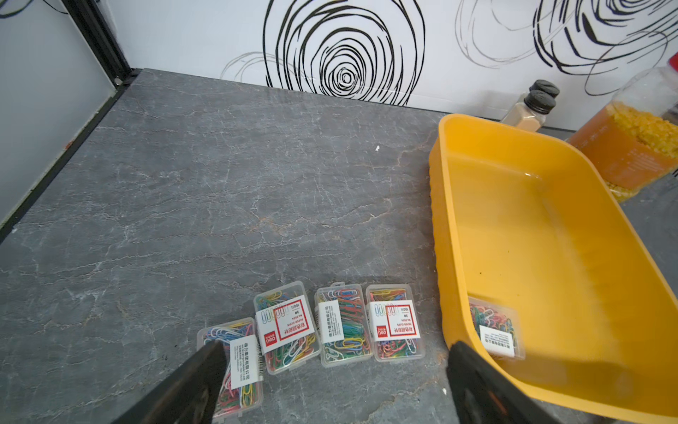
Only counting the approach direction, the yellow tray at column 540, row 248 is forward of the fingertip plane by 9.0 inches.
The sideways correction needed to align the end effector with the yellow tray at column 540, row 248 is 11.8 inches right.
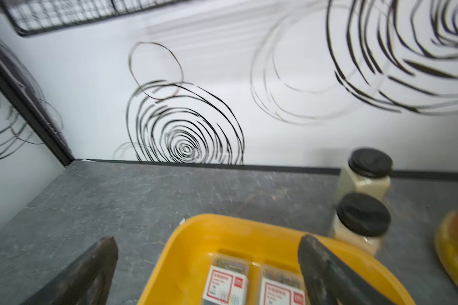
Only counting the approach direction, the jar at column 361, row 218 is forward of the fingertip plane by 2.8 inches.
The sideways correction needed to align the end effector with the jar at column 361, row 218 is 6.0 inches right.
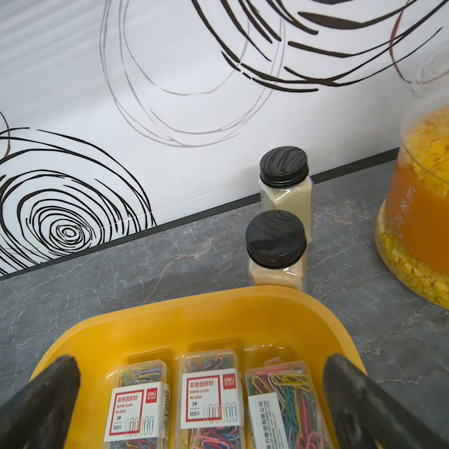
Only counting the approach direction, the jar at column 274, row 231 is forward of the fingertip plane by 3.9 inches.
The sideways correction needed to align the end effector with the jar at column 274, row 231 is 2.1 inches right.
